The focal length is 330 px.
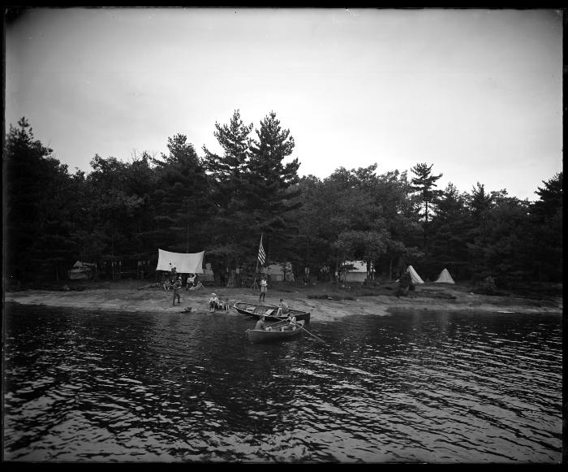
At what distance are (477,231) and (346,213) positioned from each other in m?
30.6

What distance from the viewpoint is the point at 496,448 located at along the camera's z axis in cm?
1062

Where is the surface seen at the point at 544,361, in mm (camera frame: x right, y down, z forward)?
(15828, 7655, 20359)

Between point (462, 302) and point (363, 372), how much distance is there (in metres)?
34.4

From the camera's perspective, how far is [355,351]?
830 inches

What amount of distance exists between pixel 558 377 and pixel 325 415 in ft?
47.2

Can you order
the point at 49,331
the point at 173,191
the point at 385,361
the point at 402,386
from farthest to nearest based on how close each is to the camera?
the point at 173,191
the point at 49,331
the point at 385,361
the point at 402,386

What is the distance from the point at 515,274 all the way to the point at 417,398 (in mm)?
46258

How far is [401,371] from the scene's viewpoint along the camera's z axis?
17500mm

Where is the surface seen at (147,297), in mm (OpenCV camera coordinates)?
(-15225, 6867, 37250)

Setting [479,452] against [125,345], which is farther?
[125,345]

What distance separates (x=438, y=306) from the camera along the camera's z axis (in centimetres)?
4325

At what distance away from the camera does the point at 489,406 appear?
13742 mm

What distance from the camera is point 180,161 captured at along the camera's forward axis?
1980 inches

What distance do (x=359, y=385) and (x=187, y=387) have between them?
25.2 feet

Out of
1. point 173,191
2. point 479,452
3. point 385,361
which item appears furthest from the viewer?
point 173,191

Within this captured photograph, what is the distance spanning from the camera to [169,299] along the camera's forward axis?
1443 inches

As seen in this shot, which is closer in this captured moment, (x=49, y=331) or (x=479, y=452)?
(x=479, y=452)

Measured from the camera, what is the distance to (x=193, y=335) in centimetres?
2328

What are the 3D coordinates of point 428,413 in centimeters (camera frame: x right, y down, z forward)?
(556, 679, 1284)

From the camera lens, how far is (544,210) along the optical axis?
52031 millimetres

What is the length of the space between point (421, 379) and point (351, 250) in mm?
32321

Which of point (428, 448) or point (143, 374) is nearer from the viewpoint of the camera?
point (428, 448)
